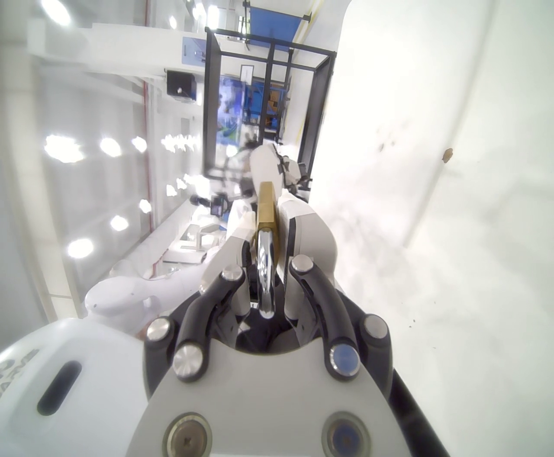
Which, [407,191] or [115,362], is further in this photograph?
[115,362]

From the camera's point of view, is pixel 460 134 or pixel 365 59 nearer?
pixel 460 134

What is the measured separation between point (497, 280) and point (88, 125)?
5.266 m

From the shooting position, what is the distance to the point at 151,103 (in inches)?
179.94

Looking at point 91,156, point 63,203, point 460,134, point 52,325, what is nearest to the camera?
point 460,134

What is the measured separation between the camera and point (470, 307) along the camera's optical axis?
16.6cm

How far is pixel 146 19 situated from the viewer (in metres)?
3.418

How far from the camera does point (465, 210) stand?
7.07 inches

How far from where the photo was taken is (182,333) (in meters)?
0.066

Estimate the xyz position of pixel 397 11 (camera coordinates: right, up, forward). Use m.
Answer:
(0.184, 0.319, 0.284)

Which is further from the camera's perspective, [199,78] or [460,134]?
[199,78]

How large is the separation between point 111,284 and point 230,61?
4.845 meters

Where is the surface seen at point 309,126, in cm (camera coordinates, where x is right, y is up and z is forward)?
(21.2, 60.4, 130.7)

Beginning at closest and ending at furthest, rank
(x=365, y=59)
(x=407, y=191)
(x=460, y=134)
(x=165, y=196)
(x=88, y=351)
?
(x=460, y=134) < (x=407, y=191) < (x=88, y=351) < (x=365, y=59) < (x=165, y=196)

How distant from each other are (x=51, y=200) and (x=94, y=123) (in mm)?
1580

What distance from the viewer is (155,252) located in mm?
5160

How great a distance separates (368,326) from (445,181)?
0.202 metres

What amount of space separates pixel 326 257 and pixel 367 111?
36.0cm

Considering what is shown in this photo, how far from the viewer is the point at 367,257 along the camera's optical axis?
12.54 inches

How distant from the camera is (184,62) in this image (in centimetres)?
330.5

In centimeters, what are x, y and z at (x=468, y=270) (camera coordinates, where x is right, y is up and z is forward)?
(16.6, -4.2, 17.1)

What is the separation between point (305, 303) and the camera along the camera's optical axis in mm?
83

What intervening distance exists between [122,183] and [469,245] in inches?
223.80
